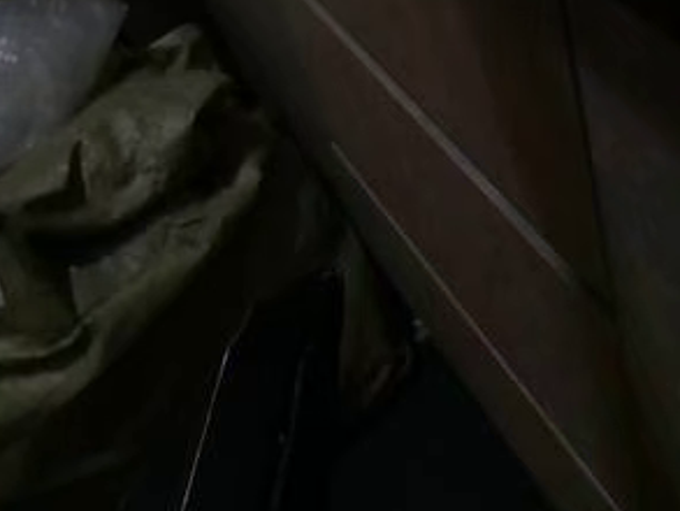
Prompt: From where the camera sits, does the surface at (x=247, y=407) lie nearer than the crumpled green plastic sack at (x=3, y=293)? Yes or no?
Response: yes

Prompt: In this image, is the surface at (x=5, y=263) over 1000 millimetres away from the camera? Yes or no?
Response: no

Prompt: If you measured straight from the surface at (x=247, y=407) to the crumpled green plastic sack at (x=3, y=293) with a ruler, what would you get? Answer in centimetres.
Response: Best guess: 77.8 centimetres.

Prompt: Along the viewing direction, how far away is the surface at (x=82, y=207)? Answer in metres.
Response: I'd say 0.855 metres.

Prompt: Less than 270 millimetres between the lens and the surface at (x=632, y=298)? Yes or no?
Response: no

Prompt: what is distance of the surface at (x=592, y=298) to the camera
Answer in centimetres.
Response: The camera is 38.2 centimetres from the surface at (x=592, y=298).

